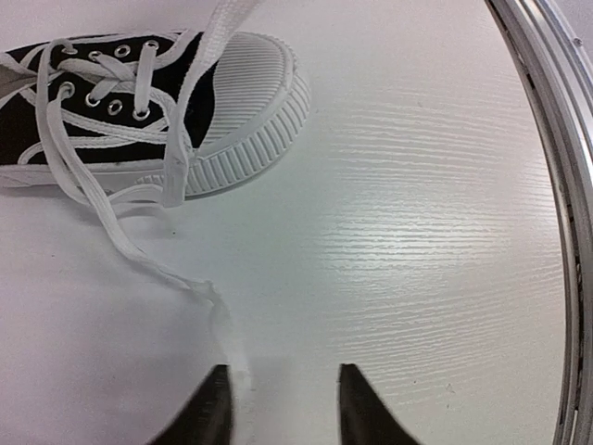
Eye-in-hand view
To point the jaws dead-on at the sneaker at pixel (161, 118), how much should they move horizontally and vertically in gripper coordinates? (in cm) left by 6.0 centimeters, up by 7.1 centimeters
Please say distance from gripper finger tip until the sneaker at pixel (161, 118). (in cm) 12.4 centimeters
